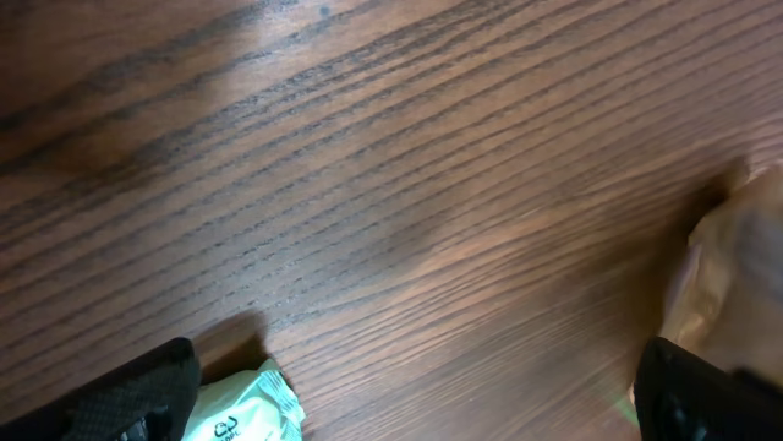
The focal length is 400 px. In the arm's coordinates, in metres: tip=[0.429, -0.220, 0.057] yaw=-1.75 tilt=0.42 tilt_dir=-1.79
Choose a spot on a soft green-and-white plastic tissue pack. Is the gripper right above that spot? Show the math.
Soft green-and-white plastic tissue pack: pixel (246, 409)
Going straight down, the gripper lands at: (321, 242)
Gap right in the picture: about -0.036 m
Gap up in the picture: about -0.048 m
Picture right, in the arm's axes = (cos(yaw), sin(yaw)) = (cos(-1.75), sin(-1.75)) = (-0.178, -0.984)
Picture up, in the arm's axes = (-sin(yaw), cos(yaw)) = (0.984, -0.178)
Move = gap right * picture right + gap up * picture up = -0.036 * (-0.178, -0.984) + (-0.048) * (0.984, -0.178) = (-0.041, 0.044) m
Goal = tip + move = (0.429, -0.220) + (-0.041, 0.044) = (0.388, -0.176) m
Distance to move = sqrt((-0.041)^2 + 0.044^2) = 0.060 m
Lined up (within 0.02 m)? 0.060 >= 0.02, so no
